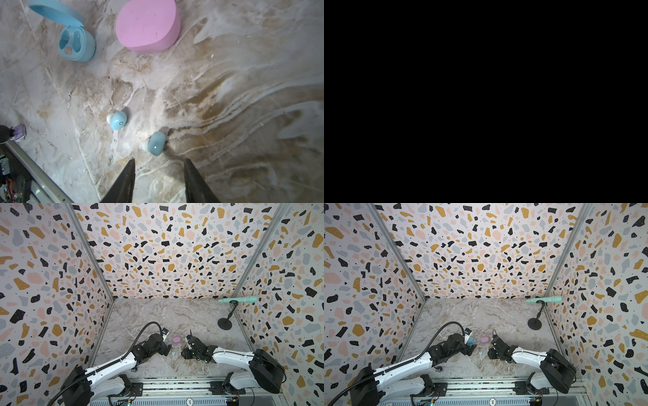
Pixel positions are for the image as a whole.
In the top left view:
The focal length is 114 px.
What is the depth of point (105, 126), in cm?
14.9
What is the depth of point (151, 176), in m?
0.123
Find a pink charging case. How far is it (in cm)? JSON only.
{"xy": [147, 26], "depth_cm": 9.2}
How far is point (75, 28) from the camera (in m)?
0.142
